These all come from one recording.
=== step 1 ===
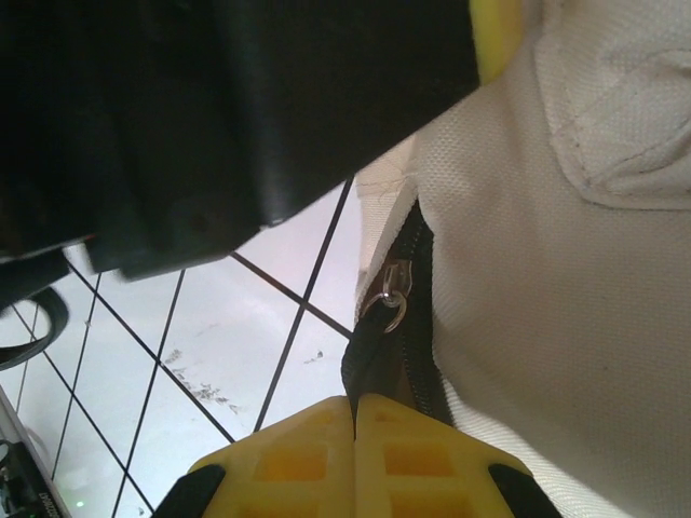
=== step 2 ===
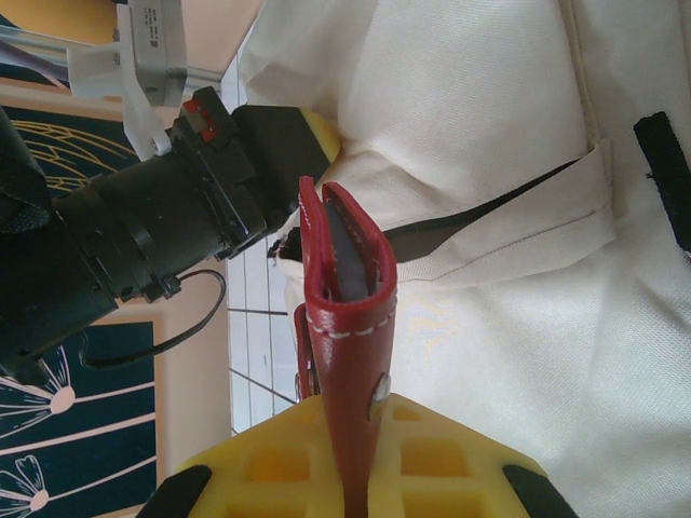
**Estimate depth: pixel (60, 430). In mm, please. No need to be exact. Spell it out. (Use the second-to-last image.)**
Three hundred eighty-six millimetres

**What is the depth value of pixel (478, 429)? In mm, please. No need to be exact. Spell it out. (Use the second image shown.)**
Two hundred twenty-five millimetres

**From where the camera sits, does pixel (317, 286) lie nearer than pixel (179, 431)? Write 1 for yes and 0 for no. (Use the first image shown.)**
1

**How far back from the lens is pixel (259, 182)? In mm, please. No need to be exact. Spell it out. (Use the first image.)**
Fifty-nine millimetres

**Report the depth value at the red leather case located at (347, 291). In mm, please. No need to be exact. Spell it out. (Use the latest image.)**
Sixty-three millimetres

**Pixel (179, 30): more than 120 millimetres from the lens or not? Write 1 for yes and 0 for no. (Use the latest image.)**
1

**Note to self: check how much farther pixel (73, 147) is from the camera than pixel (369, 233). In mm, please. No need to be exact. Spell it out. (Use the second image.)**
Six hundred thirty-three millimetres

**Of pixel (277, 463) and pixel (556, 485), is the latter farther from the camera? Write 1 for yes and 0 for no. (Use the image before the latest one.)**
1

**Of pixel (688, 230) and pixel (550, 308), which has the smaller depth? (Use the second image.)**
Pixel (688, 230)

